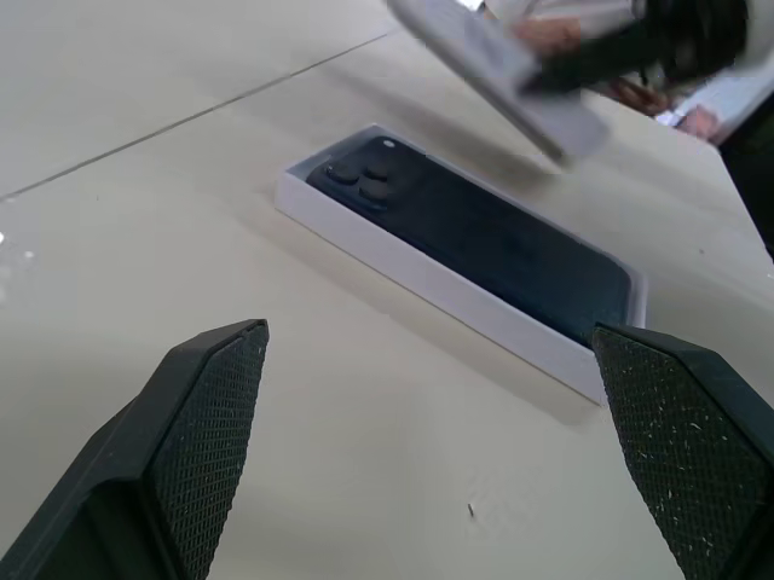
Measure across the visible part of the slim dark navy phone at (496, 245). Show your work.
Actual span: about 15.0 cm
Edges: (338, 157), (626, 318)
Span in the image = sqrt((626 - 338)^2 + (318 - 157)^2) = 330 px
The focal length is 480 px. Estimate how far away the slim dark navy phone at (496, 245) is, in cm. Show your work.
Depth = focal length * actual span / span in the image = 480 * 15.0 / 330 = 21.8 cm
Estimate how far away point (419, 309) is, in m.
0.206
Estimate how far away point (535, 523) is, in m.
0.151
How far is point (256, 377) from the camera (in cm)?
9.9
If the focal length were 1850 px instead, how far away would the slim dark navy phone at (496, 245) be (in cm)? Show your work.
Depth = focal length * actual span / span in the image = 1850 * 15.0 / 330 = 84.1 cm
